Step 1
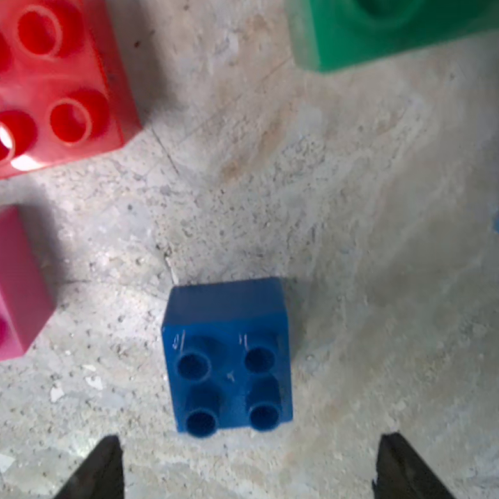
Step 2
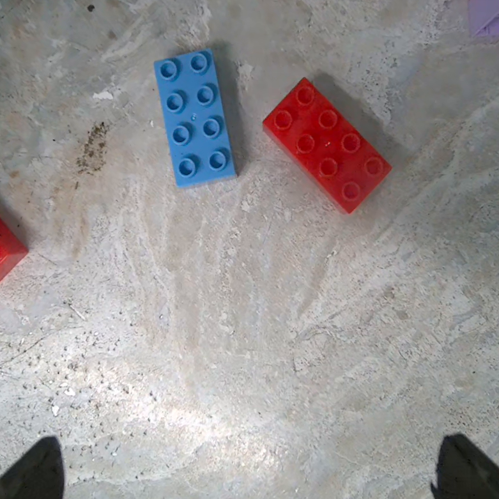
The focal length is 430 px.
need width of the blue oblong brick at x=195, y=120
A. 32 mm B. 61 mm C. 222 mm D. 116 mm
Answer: A.
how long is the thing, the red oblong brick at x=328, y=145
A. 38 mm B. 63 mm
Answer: B.
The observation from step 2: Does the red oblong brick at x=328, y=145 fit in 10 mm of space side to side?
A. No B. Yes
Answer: A.
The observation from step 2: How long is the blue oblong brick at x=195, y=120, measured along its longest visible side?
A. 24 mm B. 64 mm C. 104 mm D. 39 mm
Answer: B.
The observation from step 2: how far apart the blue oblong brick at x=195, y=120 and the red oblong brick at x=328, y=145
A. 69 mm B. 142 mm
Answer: A.
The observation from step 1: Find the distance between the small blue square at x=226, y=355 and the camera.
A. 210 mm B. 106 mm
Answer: B.
